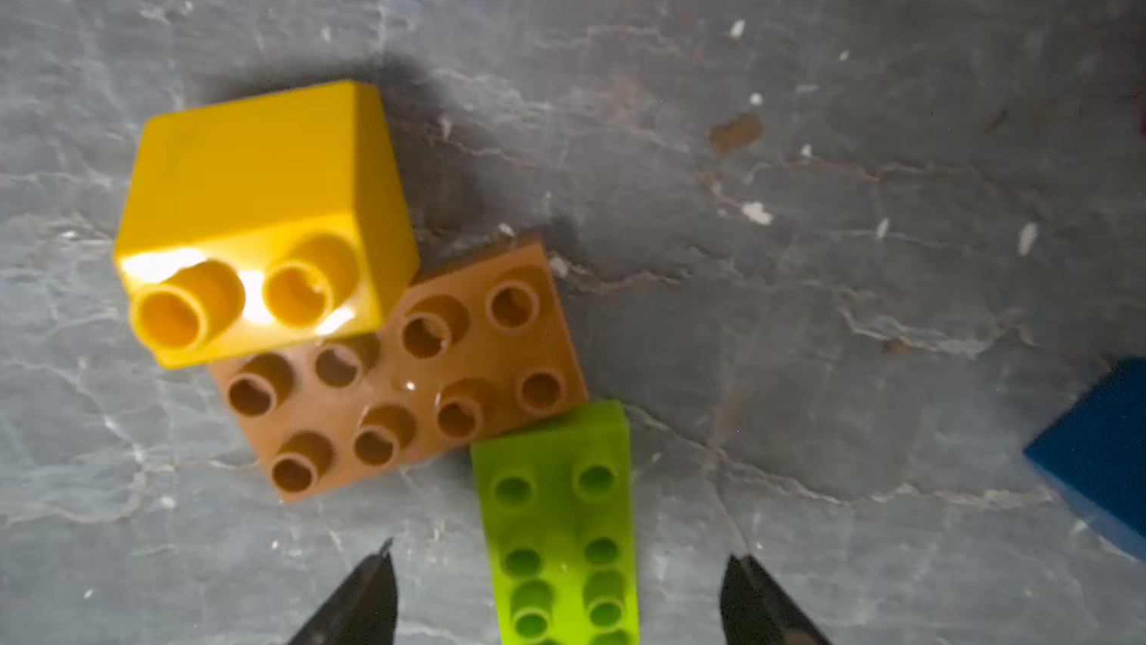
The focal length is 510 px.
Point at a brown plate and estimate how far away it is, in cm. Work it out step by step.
Pixel: (402, 377)
Edge pixels: (249, 441), (565, 317)
Span in pixels = sqrt((565 - 249)**2 + (441 - 317)**2) = 339 px
Real span ~ 6.3 cm
Depth = focal length * real span / span in pixels = 510 * 6.3 / 339 = 9.5 cm
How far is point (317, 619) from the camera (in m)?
0.07
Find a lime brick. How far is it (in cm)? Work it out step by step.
Pixel: (563, 541)
Edge pixels: (490, 564), (635, 540)
Span in pixels = sqrt((635 - 490)**2 + (564 - 540)**2) = 147 px
Real span ~ 3.0 cm
Depth = focal length * real span / span in pixels = 510 * 3.0 / 147 = 10.4 cm
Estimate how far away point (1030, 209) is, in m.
0.10
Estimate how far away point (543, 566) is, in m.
0.10
